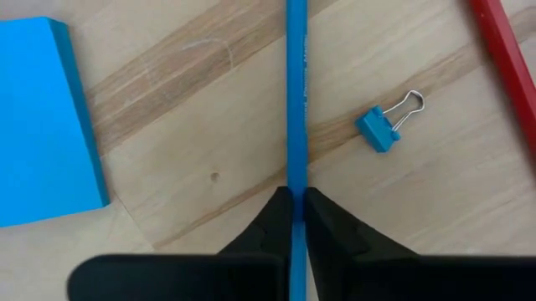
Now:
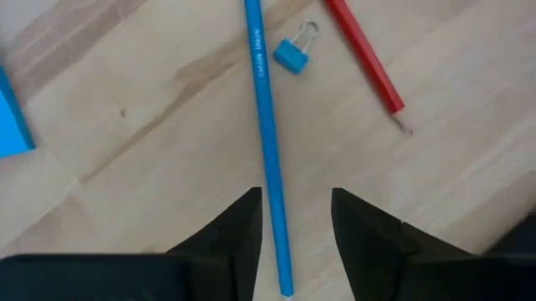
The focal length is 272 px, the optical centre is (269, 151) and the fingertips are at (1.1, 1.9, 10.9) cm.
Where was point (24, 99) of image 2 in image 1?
[104, 145]
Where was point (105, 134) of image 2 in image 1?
[191, 197]
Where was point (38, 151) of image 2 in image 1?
[112, 208]
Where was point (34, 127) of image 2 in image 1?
[112, 180]
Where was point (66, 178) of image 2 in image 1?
[138, 241]
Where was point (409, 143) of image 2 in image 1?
out of view
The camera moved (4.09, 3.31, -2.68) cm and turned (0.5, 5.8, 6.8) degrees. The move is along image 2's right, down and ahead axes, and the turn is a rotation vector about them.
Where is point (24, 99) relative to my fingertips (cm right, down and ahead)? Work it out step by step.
Match in image 1: (104, 145)
Lens distortion: small
Corrected for the turn = (104, 145) rotated by (-0.5, -5.8, -6.8) degrees = (64, 170)
Parallax in y = 170 - 99 = 71 px
Pixels from centre = 170 - 151 = 19 px
Depth = (focal length × move down - pixels from centre × move ahead) / parallax = (272 × 3.31 - 19 × (-2.68)) / 71 = (900.32 - (-50.92)) / 71 = 951.24 / 71 = 13.4 cm
Right of the camera = (x - centre x) × depth / focal length = (24 - 269) × 13.4 / 272 = -12.1 cm
Down from the camera = (y - centre y) × depth / focal length = (99 - 151) × 13.4 / 272 = -2.6 cm
From the fingertips = (right, down, depth) - fingertips = (-12.1, -2.6, 13.4) - (1.1, 1.9, 10.9) = (-13.2, -4.5, 2.5) cm
Would the fingertips close on that exact spot? no
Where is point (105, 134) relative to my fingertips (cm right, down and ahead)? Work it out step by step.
Match in image 1: (191, 197)
Lens distortion: small
Corrected for the turn = (191, 197) rotated by (-0.5, -5.8, -6.8) degrees = (167, 212)
Parallax in y = 212 - 134 = 78 px
Pixels from centre = 212 - 151 = 61 px
Depth = (focal length × move down - pixels from centre × move ahead) / parallax = (272 × 3.31 - 61 × (-2.68)) / 78 = (900.32 - (-163.48)) / 78 = 1063.8 / 78 = 13.6 cm
Right of the camera = (x - centre x) × depth / focal length = (105 - 269) × 13.6 / 272 = -8.2 cm
Down from the camera = (y - centre y) × depth / focal length = (134 - 151) × 13.6 / 272 = -0.8 cm
From the fingertips = (right, down, depth) - fingertips = (-8.2, -0.8, 13.6) - (1.1, 1.9, 10.9) = (-9.3, -2.7, 2.7) cm
Would the fingertips close on that exact spot? no
